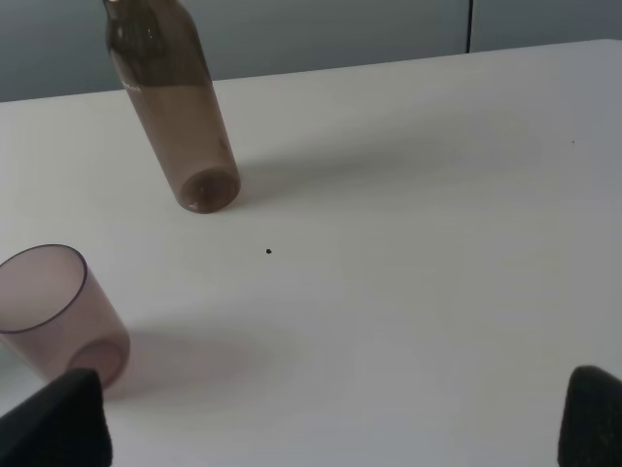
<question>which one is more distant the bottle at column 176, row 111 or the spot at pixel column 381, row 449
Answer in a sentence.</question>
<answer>From the camera's viewpoint, the farther of the bottle at column 176, row 111 and the spot at pixel column 381, row 449 is the bottle at column 176, row 111.</answer>
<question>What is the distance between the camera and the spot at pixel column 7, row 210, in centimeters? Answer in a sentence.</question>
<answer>Relative to the camera, the spot at pixel column 7, row 210 sits at a depth of 54.8 cm.</answer>
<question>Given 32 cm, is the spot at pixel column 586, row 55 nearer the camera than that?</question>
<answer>No.</answer>
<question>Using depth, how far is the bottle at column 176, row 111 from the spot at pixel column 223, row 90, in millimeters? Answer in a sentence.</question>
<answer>Between the bottle at column 176, row 111 and the spot at pixel column 223, row 90, the distance is 217 mm.</answer>
